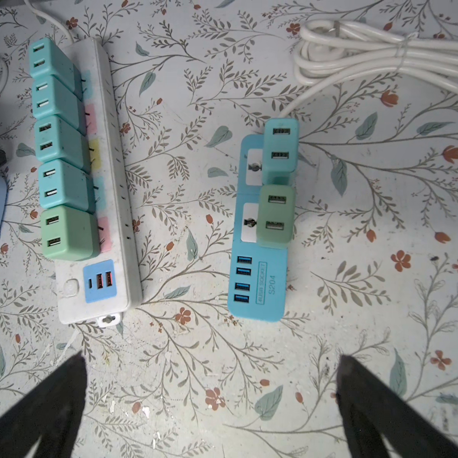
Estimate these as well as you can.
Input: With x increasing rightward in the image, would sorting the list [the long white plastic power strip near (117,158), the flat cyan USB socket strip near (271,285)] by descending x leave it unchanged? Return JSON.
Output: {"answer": "no"}
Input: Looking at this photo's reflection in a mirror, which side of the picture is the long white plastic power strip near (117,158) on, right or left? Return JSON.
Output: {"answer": "right"}
